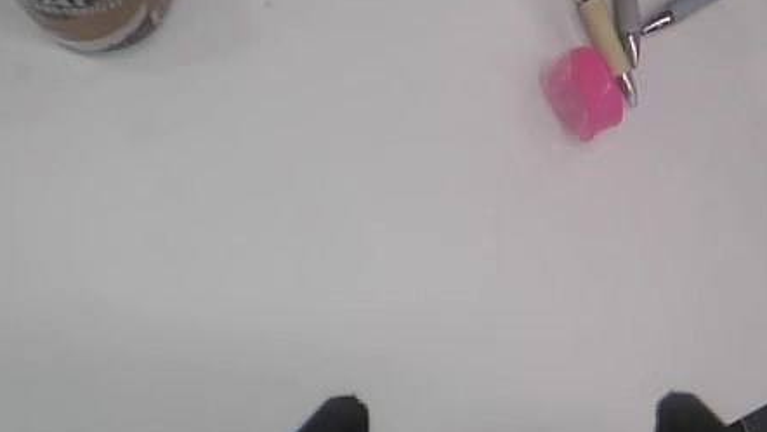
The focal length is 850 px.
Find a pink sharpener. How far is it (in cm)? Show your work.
Position in the image: (578, 85)
Edge pixels: (563, 55), (603, 130)
Apparent size = √((603 - 563)² + (130 - 55)²) = 85 px
Real size ≈ 3.7 cm
Depth = focal length × real size / apparent size = 850 × 3.7 / 85 = 37.0 cm
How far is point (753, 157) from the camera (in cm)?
41.8
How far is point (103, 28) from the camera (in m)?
0.319
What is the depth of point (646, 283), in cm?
39.8
